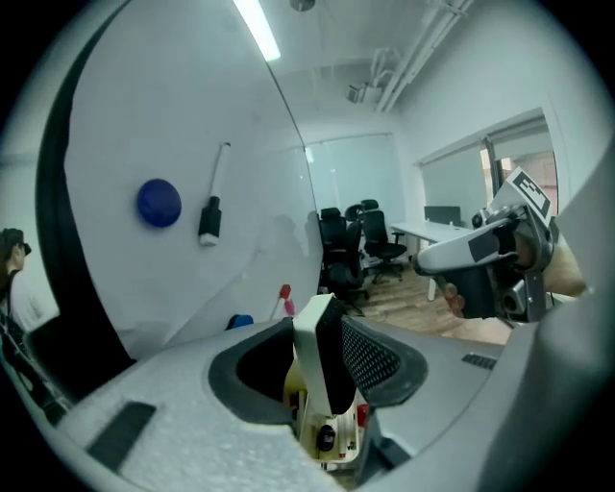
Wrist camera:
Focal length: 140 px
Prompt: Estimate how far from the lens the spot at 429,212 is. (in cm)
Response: 191.8 centimetres

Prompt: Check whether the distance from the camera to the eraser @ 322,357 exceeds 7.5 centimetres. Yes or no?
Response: yes

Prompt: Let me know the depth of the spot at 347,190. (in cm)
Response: 237.0 centimetres

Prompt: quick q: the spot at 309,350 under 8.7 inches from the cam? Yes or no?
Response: yes

